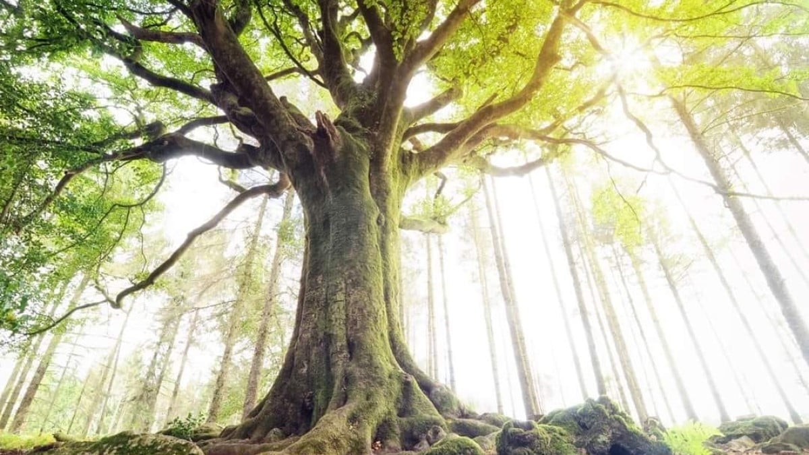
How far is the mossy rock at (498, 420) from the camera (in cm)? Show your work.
Edges: (480, 414), (508, 422)
Real size ≈ 31.5 cm
Apparent size = √((508 - 480)² + (422 - 414)²) = 29 px
Focal length ≈ 360 px
Depth = focal length × real size / apparent size = 360 × 31.5 / 29 = 391.0 cm
